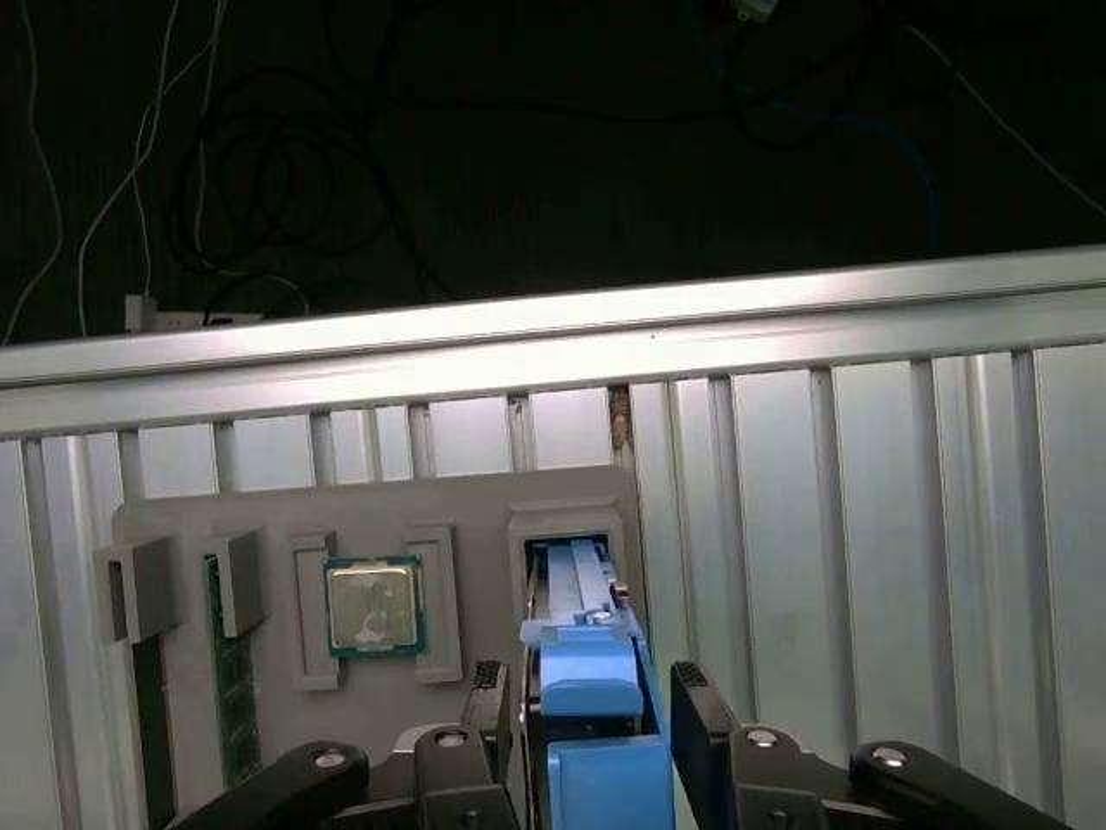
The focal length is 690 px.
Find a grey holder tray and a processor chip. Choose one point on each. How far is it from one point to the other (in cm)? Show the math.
Grey holder tray: pixel (450, 500), depth ~ 26.4 cm
Processor chip: pixel (372, 607), depth ~ 25.3 cm
Offset in the image plane ~ 4.7 cm
Depth offset = 26.4 - 25.3 = 1.1 cm
Straight-line distance = sqrt(offset in the image plane**2 + depth offset**2) = sqrt(4.7**2 + 1.1**2) = 4.8 cm
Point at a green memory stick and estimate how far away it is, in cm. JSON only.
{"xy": [234, 711], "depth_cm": 25.1}
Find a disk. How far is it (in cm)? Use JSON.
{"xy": [602, 761], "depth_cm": 11.3}
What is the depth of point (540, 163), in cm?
108.1
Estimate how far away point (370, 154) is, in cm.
108.4
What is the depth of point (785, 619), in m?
0.271
